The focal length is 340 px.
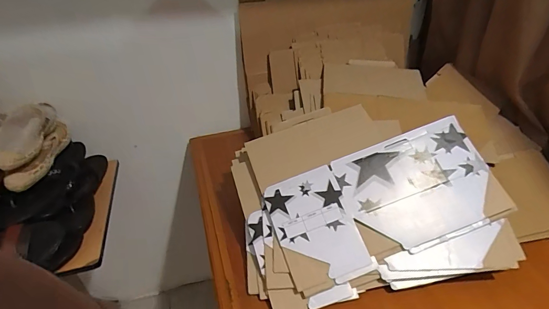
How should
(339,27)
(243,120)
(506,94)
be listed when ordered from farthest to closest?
1. (243,120)
2. (339,27)
3. (506,94)

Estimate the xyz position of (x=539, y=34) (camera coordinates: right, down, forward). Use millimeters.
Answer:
(567, -256, 726)

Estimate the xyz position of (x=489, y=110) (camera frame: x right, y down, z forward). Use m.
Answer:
(0.551, -0.112, 0.867)

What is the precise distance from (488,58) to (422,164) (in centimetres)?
39.9

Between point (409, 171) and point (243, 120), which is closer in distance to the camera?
point (409, 171)

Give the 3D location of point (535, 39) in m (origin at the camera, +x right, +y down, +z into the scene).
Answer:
(0.565, -0.249, 0.734)

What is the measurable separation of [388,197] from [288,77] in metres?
0.494

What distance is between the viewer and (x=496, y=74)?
0.833 meters

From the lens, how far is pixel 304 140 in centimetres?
77.0

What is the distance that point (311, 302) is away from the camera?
22.97 inches

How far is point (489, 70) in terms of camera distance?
84.3cm

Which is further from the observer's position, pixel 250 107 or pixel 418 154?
pixel 250 107

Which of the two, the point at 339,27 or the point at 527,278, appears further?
the point at 339,27

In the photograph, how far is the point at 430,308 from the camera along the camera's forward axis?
23.12 inches

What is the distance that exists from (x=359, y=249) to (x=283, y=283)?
14.8cm

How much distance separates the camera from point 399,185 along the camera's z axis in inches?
25.28

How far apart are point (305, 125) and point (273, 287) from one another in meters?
0.345

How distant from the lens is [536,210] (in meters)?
0.710

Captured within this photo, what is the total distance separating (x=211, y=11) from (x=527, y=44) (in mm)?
737

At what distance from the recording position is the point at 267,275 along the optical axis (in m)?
0.608

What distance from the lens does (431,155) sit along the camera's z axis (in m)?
0.654

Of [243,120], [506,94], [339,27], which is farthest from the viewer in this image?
[243,120]

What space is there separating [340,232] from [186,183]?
758mm
